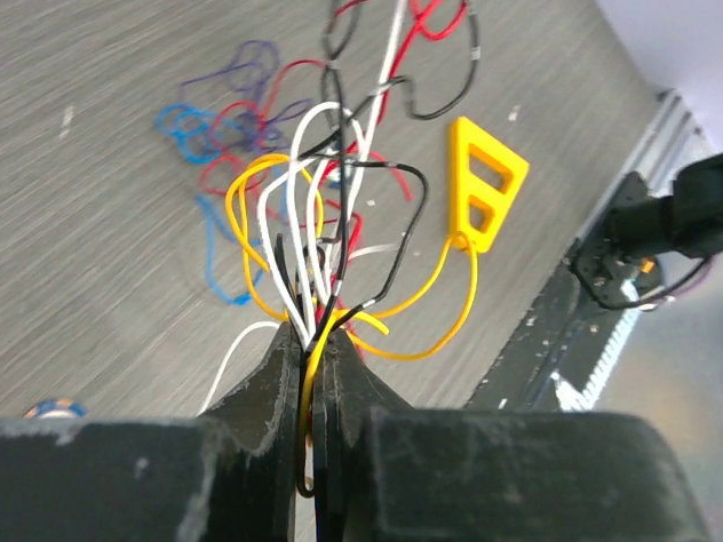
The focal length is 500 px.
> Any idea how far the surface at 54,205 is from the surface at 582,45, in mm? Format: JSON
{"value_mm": 653}
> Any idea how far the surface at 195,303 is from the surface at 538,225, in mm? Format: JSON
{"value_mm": 378}
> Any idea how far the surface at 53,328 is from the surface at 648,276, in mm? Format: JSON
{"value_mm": 644}
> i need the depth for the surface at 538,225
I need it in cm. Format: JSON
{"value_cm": 55}
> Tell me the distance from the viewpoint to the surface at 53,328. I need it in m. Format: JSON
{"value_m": 0.29}
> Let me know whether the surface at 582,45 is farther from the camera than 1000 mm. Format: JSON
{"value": false}
